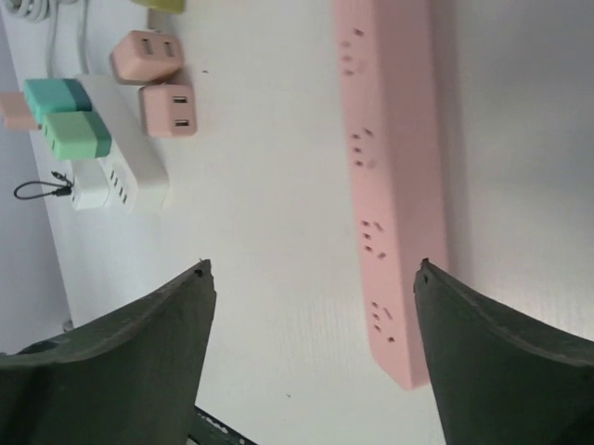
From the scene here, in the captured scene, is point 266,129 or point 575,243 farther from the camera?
point 266,129

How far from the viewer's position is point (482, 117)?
171 millimetres

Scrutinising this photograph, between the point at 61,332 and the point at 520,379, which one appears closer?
the point at 520,379

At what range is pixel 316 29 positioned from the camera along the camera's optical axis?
22.7 cm

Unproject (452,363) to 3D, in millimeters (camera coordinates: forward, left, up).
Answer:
(105, -42, -38)

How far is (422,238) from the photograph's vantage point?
0.564 ft

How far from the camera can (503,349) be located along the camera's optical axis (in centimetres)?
7.6

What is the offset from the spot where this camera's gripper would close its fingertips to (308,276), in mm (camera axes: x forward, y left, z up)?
(123, -1, -20)

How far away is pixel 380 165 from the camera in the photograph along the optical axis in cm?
16.9

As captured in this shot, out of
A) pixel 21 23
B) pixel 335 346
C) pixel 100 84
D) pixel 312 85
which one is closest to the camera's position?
pixel 312 85

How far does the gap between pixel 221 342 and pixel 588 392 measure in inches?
13.93

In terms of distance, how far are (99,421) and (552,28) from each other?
0.187 metres

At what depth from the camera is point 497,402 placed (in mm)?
79

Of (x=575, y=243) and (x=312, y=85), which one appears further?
(x=312, y=85)

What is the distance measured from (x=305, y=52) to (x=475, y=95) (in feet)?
0.352

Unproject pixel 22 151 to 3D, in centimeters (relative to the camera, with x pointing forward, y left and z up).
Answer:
(74.1, 49.1, 12.7)

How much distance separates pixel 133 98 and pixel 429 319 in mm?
377

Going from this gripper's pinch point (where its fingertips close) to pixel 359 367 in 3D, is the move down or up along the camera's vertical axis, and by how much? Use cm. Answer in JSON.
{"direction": "down", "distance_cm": 7.7}

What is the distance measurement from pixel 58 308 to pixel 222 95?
2.246 ft

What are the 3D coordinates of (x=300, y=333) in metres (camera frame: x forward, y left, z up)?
(0.291, -0.003, -0.080)

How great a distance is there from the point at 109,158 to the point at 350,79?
0.982 ft

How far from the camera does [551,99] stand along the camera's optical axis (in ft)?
0.494

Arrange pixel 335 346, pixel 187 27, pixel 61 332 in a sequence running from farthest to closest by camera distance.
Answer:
pixel 61 332 > pixel 187 27 > pixel 335 346

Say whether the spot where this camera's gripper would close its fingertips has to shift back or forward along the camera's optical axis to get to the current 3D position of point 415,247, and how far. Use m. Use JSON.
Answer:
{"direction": "forward", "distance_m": 0.022}

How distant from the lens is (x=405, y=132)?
16.5 centimetres

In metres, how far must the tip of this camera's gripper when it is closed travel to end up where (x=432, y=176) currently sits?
0.067

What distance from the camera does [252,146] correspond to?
287 mm
